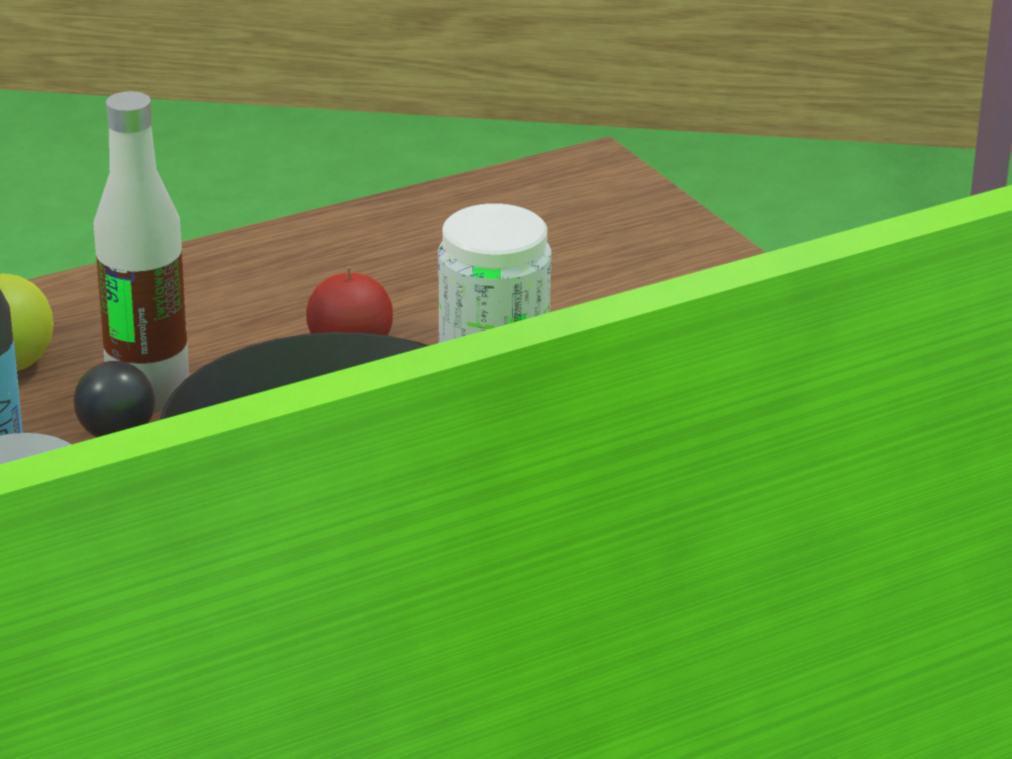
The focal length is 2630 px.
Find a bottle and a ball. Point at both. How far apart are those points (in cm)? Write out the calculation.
Bottle: at (140, 254), depth ~ 182.4 cm
Ball: at (113, 398), depth ~ 181.9 cm
Offset across the image ~ 10.2 cm
Depth offset = 182.4 - 181.9 = 0.5 cm
Straight-line distance = sqrt(offset across the image**2 + depth offset**2) = sqrt(10.2**2 + 0.5**2) = 10.2 cm
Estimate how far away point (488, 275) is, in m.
1.85
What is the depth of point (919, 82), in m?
4.34
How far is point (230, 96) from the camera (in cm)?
450.3
